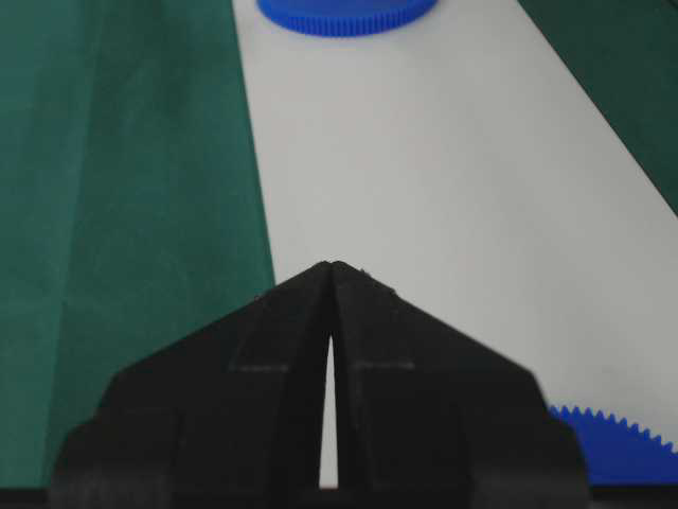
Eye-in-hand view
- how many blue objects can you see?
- there are two blue objects in view.
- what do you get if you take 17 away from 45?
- 45 minus 17 is 28.
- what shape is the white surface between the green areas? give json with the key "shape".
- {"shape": "a long flat strip with straight edges"}
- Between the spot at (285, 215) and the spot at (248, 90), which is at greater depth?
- Looks like the spot at (248, 90).
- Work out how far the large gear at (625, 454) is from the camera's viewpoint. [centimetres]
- Around 26.9 cm.
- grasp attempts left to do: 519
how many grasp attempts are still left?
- there are 519 grasp attempts left.
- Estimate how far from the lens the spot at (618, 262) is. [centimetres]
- Around 34.7 cm.
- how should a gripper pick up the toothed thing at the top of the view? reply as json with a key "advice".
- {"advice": "grip it gently by opposite sides of its rim and lift it straight up"}
